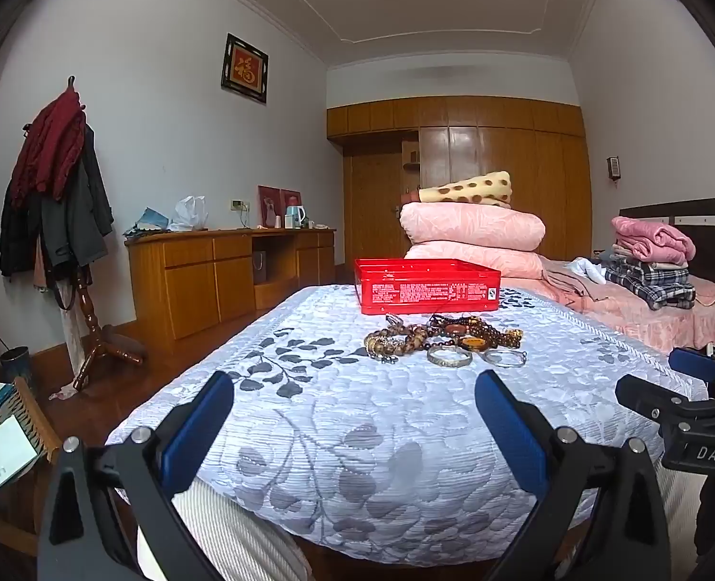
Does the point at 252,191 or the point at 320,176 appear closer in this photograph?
the point at 252,191

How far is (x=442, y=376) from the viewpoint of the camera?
0.252 metres

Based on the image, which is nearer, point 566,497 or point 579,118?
point 566,497

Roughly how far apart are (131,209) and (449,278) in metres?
1.962

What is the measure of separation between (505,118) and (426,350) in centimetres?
393.9

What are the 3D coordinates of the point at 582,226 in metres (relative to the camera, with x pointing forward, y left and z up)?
(2.834, -2.827, 0.812)

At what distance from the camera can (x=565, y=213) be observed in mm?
2909

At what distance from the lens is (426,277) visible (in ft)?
1.494

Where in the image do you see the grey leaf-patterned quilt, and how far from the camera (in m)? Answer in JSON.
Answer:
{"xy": [334, 407], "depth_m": 0.204}

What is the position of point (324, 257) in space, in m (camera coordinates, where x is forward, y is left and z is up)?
(3.103, 0.349, 0.348)

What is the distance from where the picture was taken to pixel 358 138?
388.0cm

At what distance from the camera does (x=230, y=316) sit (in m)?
1.849

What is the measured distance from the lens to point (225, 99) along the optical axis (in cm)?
205.3

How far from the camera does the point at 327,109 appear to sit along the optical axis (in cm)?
380.2

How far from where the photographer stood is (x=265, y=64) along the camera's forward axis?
2.406m

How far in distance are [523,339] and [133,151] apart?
222.6 centimetres

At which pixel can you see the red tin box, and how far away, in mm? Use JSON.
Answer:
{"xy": [428, 286], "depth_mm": 458}

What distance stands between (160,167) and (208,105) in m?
0.758

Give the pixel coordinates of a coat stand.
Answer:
(88, 314)

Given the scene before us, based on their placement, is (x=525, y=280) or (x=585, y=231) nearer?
(x=525, y=280)
